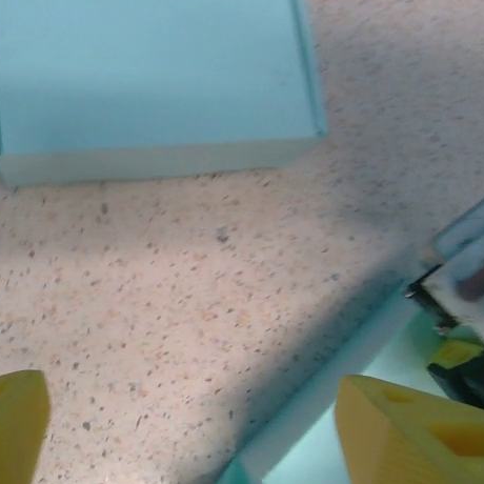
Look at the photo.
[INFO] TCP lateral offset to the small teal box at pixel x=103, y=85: left by 1.5 inches
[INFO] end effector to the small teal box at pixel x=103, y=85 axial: 4.5 inches
